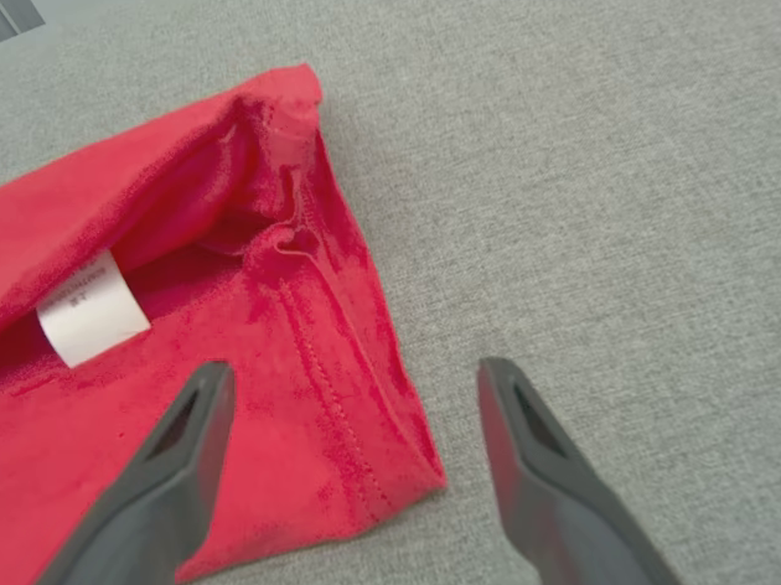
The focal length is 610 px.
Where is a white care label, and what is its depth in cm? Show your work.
Position in the image: (88, 314)
Edges: (46, 334), (128, 288)
Size in the image = √((128 - 46)² + (334 - 288)²) = 94 px
Real size ≈ 2.8 cm
Depth = focal length · real size / size in the image = 610 · 2.8 / 94 = 18.2 cm
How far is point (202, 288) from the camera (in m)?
0.192
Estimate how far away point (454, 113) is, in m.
0.212
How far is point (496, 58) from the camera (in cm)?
22.4
